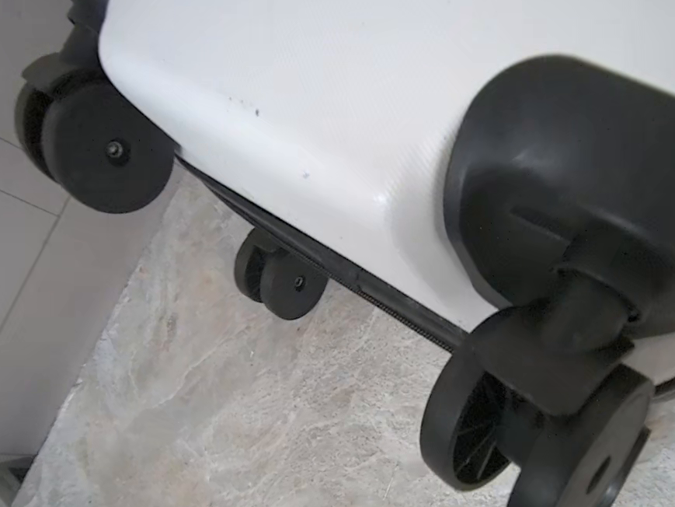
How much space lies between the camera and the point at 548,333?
0.408ft

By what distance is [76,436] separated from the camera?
20.50 inches

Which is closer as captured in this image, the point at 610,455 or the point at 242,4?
the point at 610,455

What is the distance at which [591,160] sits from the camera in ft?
0.388

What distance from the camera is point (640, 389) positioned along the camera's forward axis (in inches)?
4.77

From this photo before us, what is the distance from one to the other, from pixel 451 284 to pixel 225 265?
350mm

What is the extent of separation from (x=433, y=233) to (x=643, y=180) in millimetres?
57

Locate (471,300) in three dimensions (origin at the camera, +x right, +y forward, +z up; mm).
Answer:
(46, 173, -16)

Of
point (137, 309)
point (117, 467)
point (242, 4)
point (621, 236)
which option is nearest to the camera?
point (621, 236)

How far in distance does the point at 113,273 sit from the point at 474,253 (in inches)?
21.02

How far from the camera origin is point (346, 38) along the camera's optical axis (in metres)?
0.166

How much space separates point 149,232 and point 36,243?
3.82 inches

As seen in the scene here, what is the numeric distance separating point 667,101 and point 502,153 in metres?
0.038

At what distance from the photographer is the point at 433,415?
0.454 feet

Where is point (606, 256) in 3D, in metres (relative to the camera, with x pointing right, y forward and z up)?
(0.066, 0.120, -0.001)

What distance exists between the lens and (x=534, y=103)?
12.8cm

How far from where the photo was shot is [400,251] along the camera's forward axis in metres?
0.154

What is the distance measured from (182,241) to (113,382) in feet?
0.453

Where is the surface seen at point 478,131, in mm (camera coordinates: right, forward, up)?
(36, 134, 28)

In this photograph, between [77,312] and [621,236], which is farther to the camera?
[77,312]

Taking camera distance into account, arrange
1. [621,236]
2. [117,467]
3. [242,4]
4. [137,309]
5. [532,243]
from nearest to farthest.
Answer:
[621,236] → [532,243] → [242,4] → [117,467] → [137,309]

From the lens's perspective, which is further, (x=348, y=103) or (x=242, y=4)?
(x=242, y=4)

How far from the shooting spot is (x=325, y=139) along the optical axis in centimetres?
15.7
